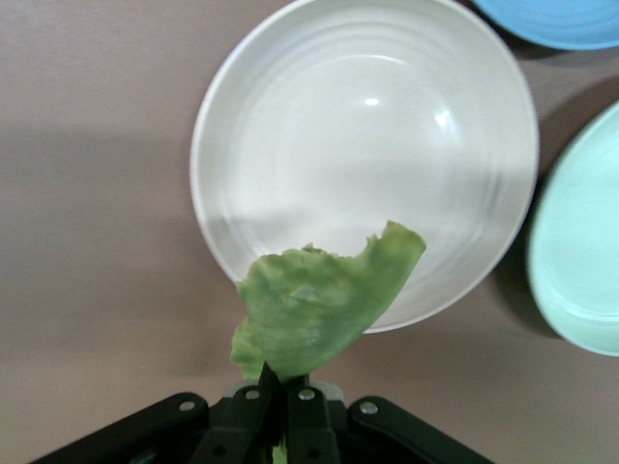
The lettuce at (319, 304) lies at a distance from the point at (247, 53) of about 14 cm.
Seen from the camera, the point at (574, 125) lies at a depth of 24 cm.
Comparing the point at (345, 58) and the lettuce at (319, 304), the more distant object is the point at (345, 58).
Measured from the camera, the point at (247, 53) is 19 cm away.
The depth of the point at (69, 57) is 20 cm.
